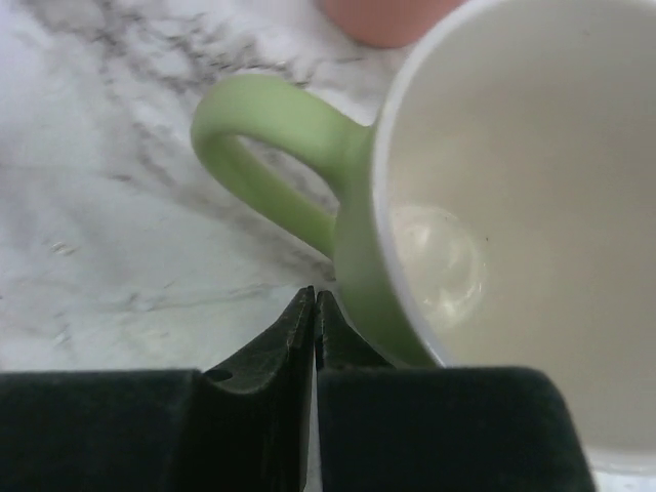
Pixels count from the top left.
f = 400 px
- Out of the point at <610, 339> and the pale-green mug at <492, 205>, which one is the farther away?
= pale-green mug at <492, 205>
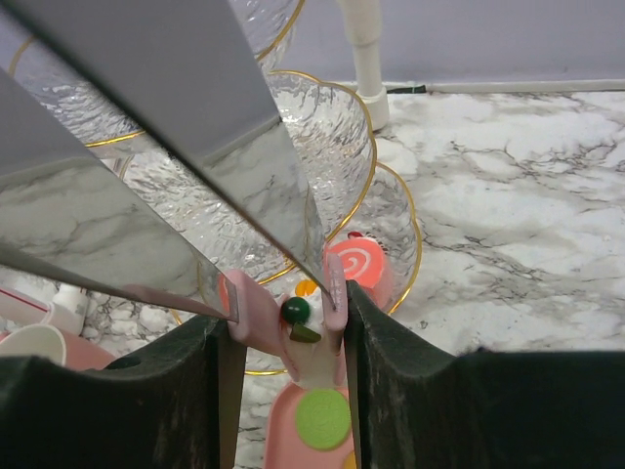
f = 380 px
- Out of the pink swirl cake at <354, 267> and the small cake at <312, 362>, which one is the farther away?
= pink swirl cake
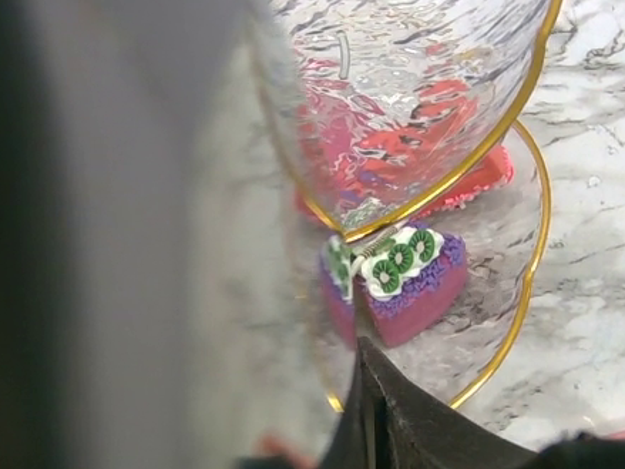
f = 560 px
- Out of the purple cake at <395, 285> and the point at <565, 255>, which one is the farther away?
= point at <565, 255>
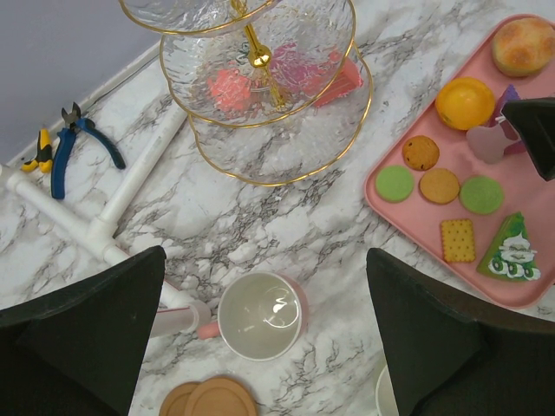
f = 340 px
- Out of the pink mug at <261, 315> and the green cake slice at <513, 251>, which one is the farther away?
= pink mug
